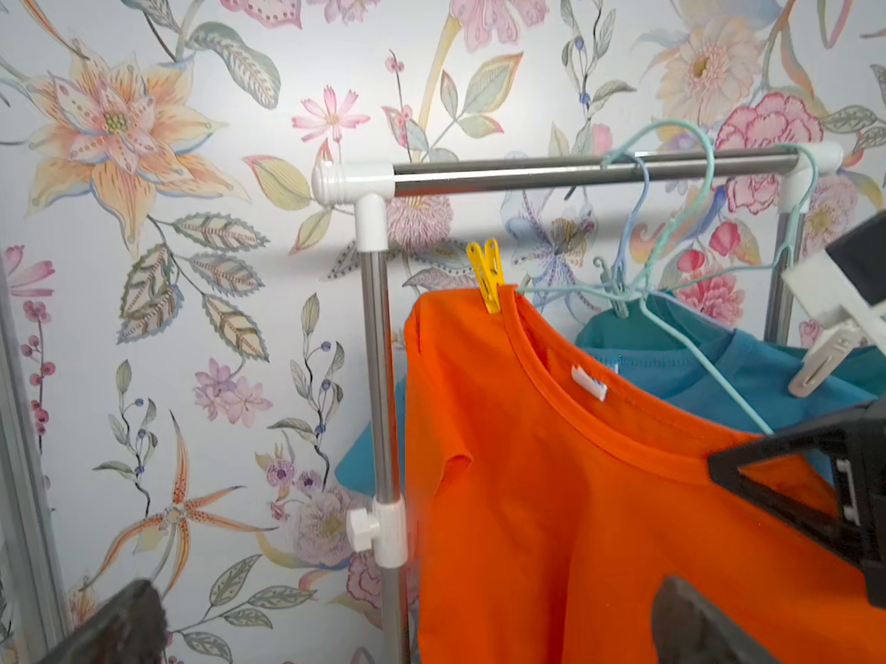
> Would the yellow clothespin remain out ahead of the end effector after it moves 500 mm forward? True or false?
false
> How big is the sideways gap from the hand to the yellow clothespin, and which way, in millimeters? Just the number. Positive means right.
65
